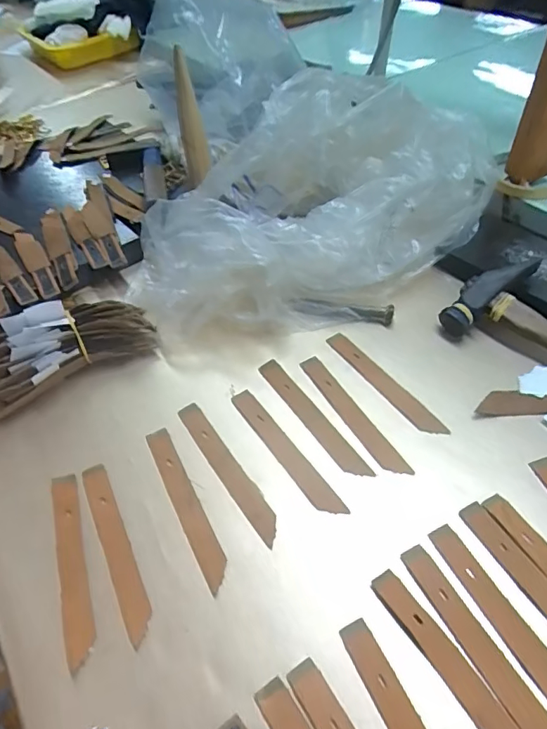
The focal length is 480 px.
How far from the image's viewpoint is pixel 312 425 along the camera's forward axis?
368 mm

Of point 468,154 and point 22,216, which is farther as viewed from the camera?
point 22,216

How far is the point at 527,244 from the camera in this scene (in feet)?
1.511

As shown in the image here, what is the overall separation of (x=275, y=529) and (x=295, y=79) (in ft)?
1.382

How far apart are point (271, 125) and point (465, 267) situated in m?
0.226

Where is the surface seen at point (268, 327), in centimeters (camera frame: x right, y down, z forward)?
(-0.5, -3.3, 42.7)

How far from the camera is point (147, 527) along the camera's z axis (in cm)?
32.3

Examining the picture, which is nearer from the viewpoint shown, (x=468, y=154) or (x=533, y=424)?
(x=533, y=424)

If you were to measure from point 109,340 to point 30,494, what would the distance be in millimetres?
139

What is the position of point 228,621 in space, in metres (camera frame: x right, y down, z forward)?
(-0.026, 0.151, 0.280)

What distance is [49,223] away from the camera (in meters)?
0.510

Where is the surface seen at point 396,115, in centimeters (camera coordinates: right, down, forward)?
(11.3, -22.9, 43.9)

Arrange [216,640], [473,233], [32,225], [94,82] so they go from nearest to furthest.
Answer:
[216,640]
[473,233]
[32,225]
[94,82]

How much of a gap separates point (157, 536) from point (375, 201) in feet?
1.040

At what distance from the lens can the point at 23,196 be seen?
0.566 meters

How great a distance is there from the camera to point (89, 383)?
16.01 inches

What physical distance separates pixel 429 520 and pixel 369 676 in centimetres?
9.8

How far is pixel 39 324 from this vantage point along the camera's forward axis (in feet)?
1.284

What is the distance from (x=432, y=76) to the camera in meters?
0.736

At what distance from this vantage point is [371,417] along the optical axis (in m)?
0.365

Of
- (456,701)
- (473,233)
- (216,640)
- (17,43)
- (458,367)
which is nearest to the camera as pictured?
(456,701)

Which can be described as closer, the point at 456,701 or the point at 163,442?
the point at 456,701

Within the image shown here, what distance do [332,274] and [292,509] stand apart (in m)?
0.209
